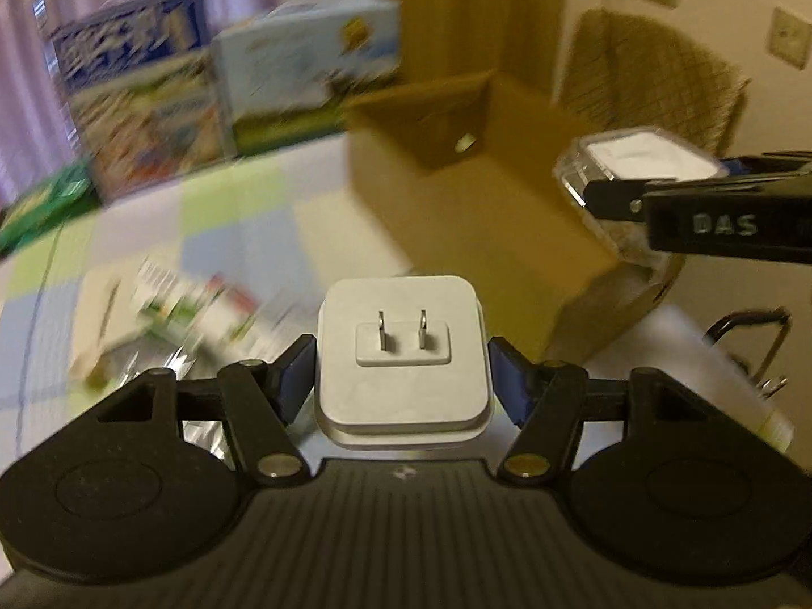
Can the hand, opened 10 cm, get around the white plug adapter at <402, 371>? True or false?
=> True.
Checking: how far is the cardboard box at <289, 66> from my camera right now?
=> 55.4 cm.
